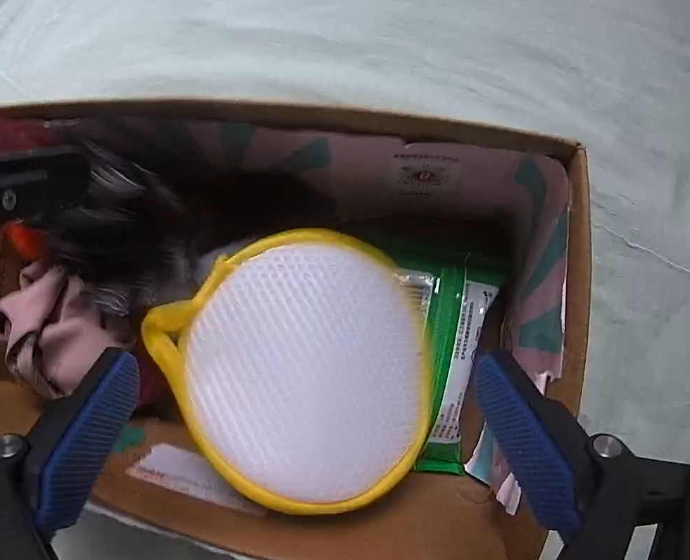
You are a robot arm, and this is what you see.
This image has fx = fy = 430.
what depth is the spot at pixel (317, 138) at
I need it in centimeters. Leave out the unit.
16.2
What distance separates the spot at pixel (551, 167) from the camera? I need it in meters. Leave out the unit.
0.146
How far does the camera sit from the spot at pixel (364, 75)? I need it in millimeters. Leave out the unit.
243
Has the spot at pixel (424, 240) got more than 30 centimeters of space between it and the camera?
No
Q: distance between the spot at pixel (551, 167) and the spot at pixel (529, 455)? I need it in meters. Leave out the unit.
0.106
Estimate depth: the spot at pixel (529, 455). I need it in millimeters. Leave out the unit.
89
